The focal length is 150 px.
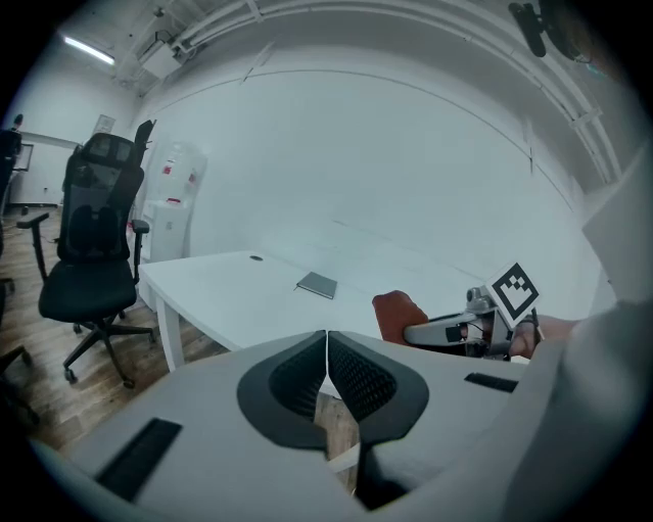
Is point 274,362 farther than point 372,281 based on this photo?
No

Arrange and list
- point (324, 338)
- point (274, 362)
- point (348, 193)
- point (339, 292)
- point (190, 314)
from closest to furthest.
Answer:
1. point (274, 362)
2. point (324, 338)
3. point (190, 314)
4. point (339, 292)
5. point (348, 193)

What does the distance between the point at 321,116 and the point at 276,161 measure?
42.2 cm

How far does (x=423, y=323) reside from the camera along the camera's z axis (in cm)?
19.6

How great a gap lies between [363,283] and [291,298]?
0.456 metres

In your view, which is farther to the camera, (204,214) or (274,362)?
(204,214)

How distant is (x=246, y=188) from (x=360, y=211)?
749 mm

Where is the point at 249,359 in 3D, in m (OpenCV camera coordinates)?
(-0.037, 0.048, 0.064)

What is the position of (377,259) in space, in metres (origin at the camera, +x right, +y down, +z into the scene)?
(0.276, -0.005, 0.809)

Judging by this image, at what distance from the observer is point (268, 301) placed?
17.10 inches

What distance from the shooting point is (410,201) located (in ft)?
2.460

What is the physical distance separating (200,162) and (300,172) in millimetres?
928

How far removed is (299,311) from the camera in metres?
0.448

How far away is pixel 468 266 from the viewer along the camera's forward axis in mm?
722

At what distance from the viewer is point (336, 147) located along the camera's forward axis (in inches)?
30.92

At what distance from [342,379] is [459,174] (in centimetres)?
114.7

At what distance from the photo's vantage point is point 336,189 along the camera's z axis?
2.658 ft

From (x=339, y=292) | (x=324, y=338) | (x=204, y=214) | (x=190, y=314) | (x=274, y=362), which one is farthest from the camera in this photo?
(x=204, y=214)

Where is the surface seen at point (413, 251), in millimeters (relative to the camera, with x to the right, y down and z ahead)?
(473, -50, 774)

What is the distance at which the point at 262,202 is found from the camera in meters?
0.891

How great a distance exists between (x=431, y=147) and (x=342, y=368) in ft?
3.740

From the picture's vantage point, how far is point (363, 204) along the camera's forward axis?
795mm

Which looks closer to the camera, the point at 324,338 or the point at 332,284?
the point at 324,338
